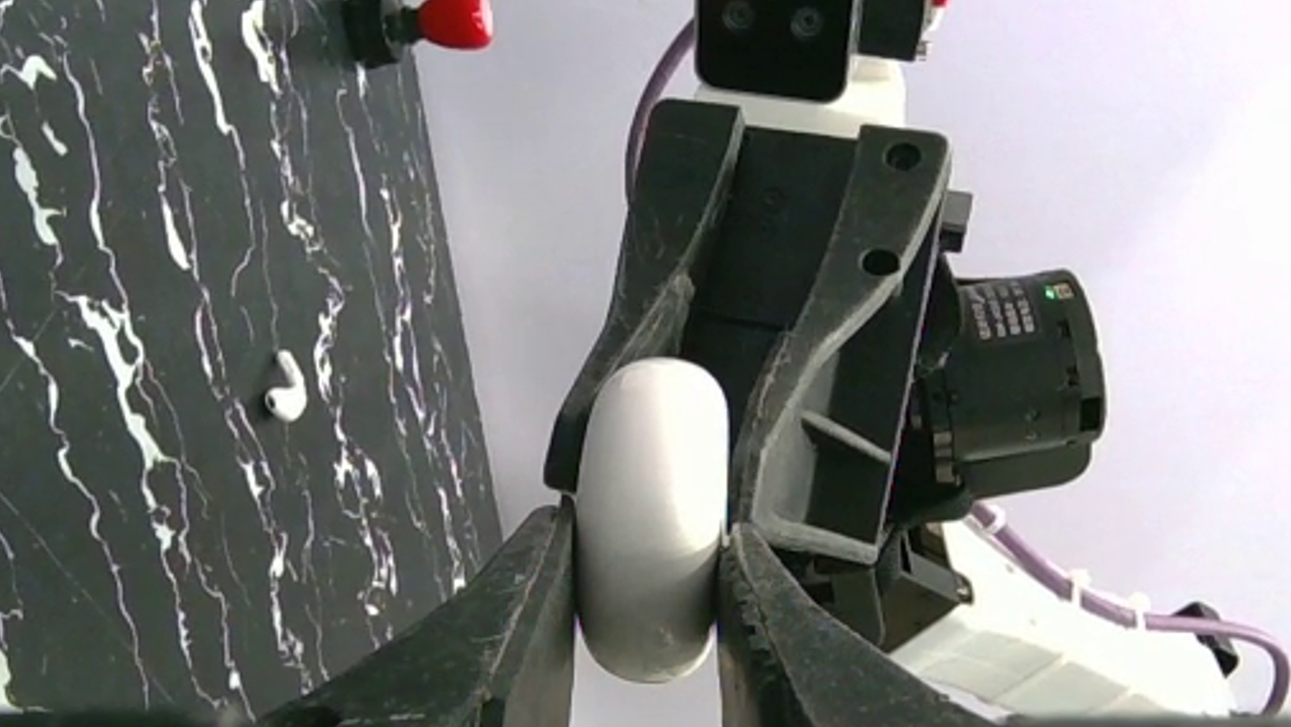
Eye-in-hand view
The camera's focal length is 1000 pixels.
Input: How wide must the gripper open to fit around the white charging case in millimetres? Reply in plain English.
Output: 21 mm, roughly.
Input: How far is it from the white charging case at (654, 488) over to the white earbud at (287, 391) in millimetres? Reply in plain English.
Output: Roughly 333 mm in a straight line.
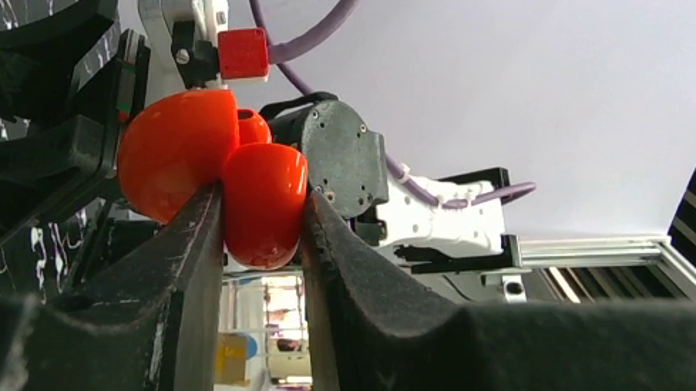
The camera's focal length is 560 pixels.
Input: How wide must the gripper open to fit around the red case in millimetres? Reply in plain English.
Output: 25 mm, roughly.
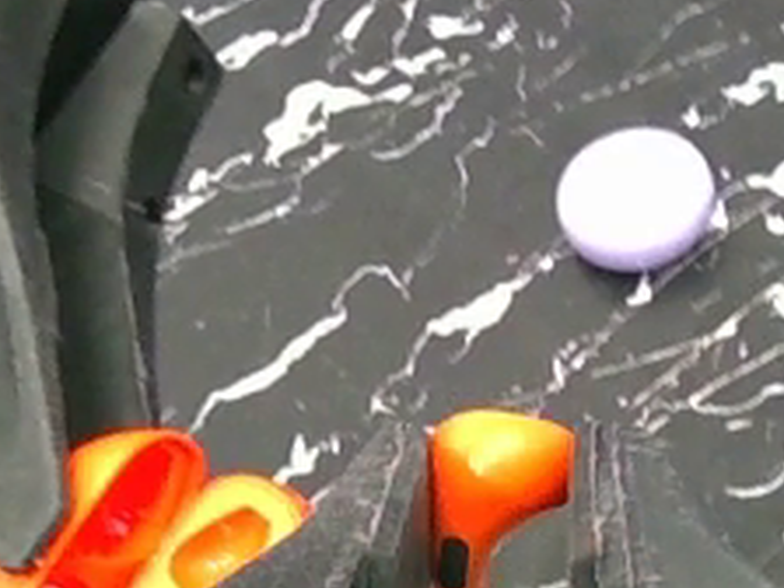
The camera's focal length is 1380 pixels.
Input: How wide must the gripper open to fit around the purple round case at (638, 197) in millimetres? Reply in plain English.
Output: 51 mm, roughly.
